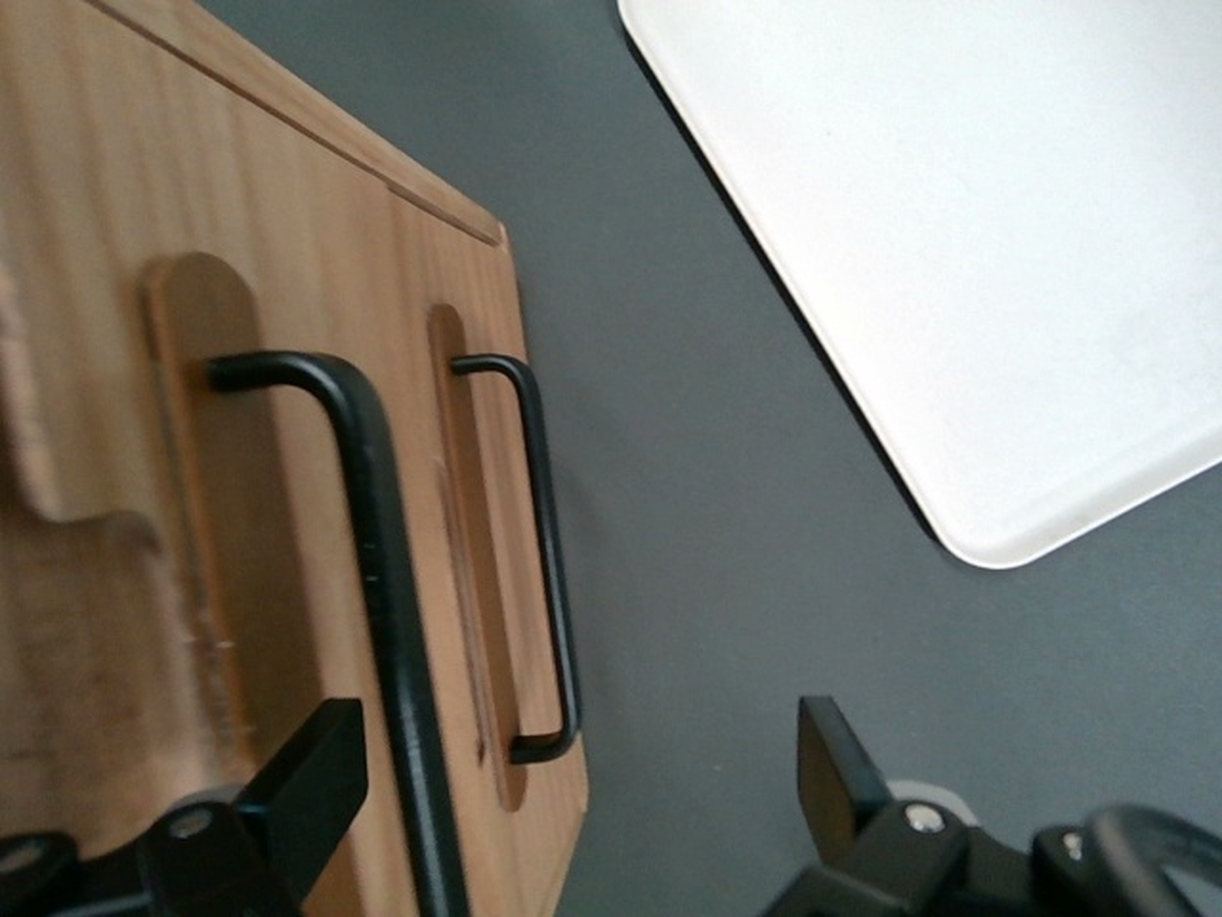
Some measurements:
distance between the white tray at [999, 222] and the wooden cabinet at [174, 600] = 15.5 inches
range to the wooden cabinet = 5.2 inches
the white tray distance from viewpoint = 14.7 inches
